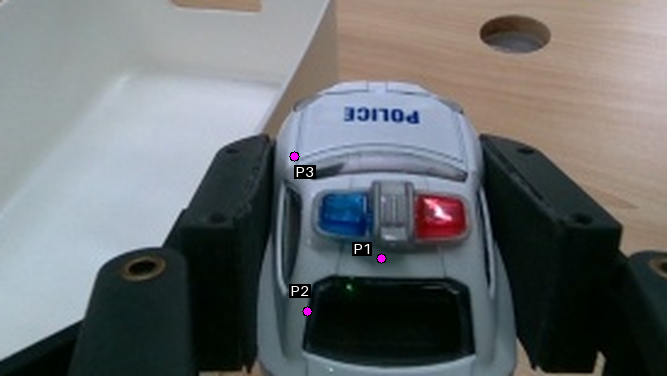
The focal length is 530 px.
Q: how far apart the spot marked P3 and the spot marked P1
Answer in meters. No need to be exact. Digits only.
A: 0.02
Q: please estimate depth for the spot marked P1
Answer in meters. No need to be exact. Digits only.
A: 0.08
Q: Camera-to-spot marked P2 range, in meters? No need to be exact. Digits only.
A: 0.08
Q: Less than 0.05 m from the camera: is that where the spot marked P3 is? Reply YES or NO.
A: NO
